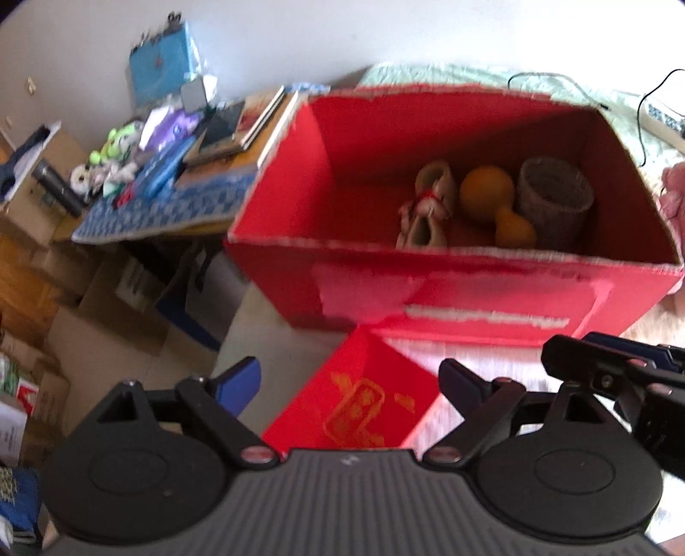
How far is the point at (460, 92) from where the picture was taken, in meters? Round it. 0.23 m
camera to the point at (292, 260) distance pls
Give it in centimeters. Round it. 18 cm
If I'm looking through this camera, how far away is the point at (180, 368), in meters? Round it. 1.14 m
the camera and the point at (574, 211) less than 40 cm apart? yes
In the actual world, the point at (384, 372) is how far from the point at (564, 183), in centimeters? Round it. 27 cm
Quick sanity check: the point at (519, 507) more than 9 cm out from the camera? no
